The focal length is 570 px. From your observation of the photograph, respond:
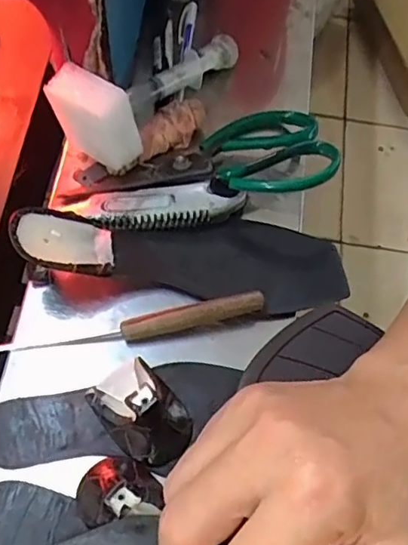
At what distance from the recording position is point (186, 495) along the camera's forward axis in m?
0.189

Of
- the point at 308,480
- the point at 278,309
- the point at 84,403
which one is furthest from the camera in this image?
the point at 278,309

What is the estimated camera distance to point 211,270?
42.4cm

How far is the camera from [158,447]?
35.0cm

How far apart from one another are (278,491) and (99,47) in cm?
33.8

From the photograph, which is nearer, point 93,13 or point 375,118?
point 93,13

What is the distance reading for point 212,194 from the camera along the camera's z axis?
438mm

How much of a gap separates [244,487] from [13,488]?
0.216 metres

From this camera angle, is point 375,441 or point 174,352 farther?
point 174,352

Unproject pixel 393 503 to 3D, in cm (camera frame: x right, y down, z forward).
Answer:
(6.2, 7.5, 17.7)

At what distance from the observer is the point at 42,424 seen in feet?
1.188

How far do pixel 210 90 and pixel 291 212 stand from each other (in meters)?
0.155

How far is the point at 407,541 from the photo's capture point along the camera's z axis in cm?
18.0

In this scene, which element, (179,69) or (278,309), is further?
(179,69)

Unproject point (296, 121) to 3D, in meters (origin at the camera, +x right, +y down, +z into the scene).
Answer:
(0.080, -0.129, 0.496)

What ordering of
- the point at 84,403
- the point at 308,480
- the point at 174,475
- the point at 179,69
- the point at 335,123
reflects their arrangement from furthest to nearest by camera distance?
the point at 335,123 → the point at 179,69 → the point at 84,403 → the point at 174,475 → the point at 308,480

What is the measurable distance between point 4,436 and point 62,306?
103 millimetres

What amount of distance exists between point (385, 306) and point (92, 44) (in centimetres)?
122.3

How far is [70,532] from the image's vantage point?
0.331m

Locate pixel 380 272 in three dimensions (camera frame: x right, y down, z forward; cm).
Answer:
(45.9, 0.0, 146.3)

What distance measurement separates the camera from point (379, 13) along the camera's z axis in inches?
75.21

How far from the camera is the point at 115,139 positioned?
0.419 metres

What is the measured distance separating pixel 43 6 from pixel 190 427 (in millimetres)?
295
